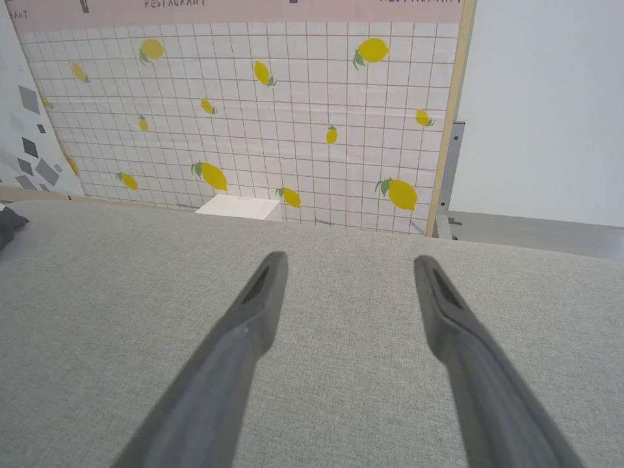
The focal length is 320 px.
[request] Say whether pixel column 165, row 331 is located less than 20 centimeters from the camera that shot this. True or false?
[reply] False.
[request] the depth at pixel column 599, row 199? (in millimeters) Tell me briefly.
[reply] The range from the camera to pixel column 599, row 199 is 917 millimeters.
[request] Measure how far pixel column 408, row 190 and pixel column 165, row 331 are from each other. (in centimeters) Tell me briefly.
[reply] Straight-line distance, pixel column 408, row 190 to pixel column 165, row 331: 74.4 centimeters.
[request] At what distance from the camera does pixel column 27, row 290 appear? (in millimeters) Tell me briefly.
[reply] Pixel column 27, row 290 appears at a camera distance of 351 millimeters.
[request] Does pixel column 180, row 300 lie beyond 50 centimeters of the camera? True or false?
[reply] False.
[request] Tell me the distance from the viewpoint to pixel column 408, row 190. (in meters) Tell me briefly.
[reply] The distance between the lens and pixel column 408, row 190 is 0.883 meters.
